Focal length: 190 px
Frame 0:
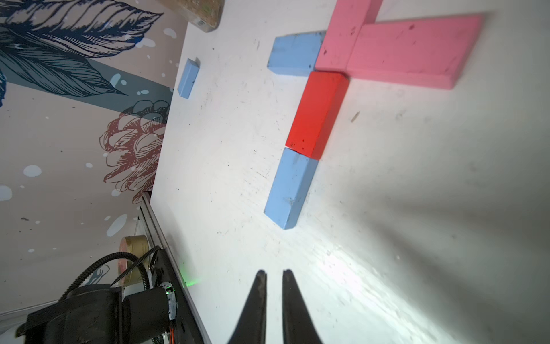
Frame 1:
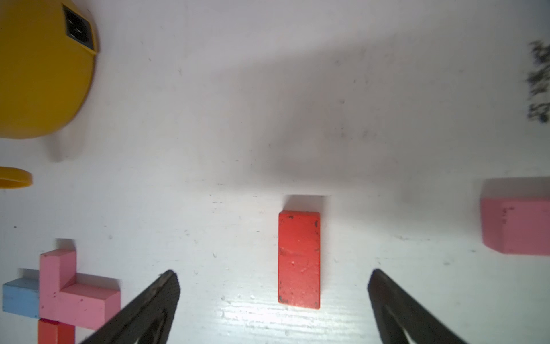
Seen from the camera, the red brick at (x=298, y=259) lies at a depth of 13.5cm.
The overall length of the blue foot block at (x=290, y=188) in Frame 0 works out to 5.9cm.
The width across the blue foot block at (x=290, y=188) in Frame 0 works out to 3.1cm.
